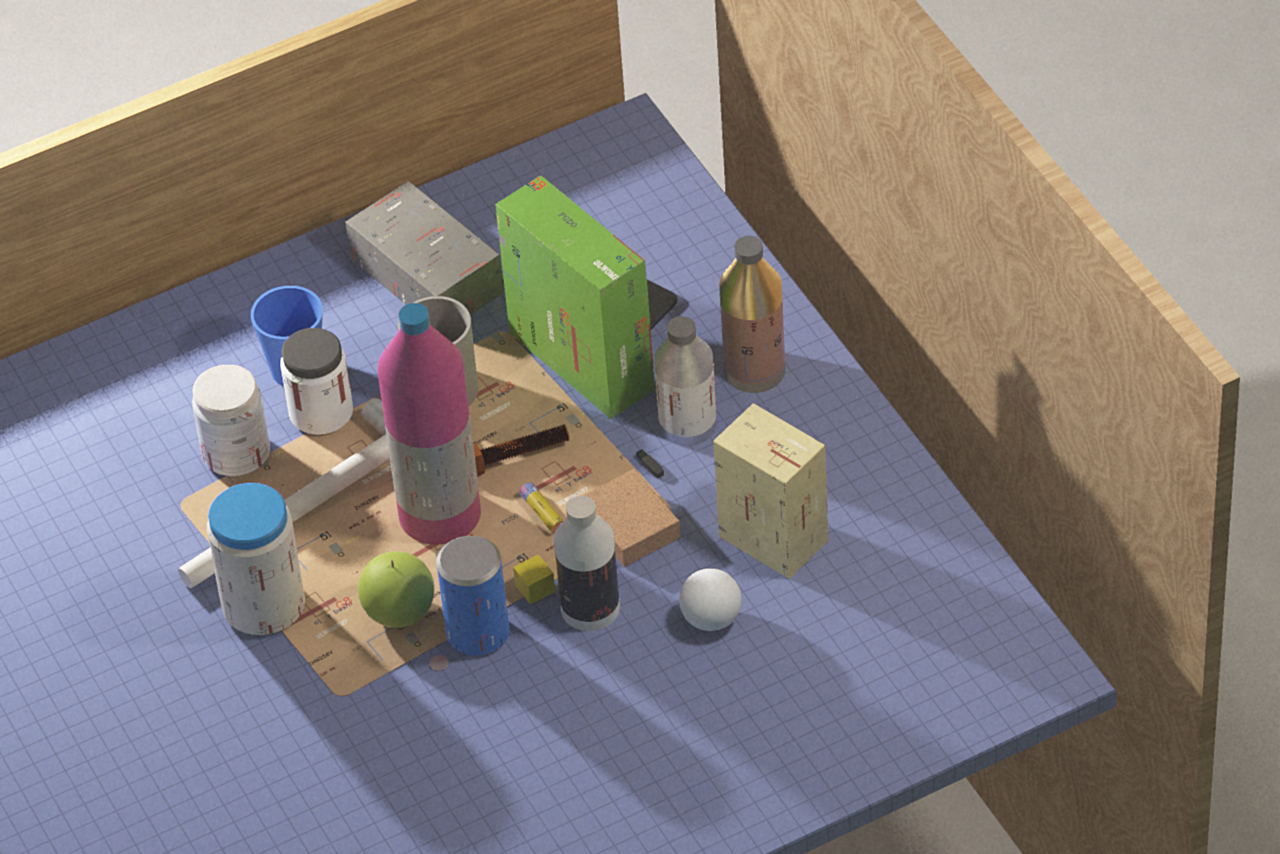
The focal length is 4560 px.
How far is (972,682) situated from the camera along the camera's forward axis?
4.646 m

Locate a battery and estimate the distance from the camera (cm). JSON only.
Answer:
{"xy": [541, 506], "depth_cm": 480.7}

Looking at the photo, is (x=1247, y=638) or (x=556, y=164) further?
(x=1247, y=638)

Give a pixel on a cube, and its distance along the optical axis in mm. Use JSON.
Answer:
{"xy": [534, 579], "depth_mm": 4725}

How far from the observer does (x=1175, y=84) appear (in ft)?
20.519

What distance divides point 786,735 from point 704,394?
414 millimetres

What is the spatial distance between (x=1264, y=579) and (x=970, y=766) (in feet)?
3.865

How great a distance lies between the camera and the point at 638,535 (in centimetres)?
476.0

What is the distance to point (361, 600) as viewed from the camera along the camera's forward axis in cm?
470.3

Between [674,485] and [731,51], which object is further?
[731,51]

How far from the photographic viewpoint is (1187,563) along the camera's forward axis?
4.593 m

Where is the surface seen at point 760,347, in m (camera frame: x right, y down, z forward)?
(0.129, -0.085, 4.868)

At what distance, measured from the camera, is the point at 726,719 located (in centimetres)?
463.1

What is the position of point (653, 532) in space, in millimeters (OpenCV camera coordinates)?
(14, 110, 4761)

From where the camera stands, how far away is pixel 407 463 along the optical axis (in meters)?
4.713

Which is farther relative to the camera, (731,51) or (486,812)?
(731,51)

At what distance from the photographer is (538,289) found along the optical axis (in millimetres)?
4873

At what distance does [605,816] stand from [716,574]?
0.948 feet

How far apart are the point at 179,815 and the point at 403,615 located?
0.312m
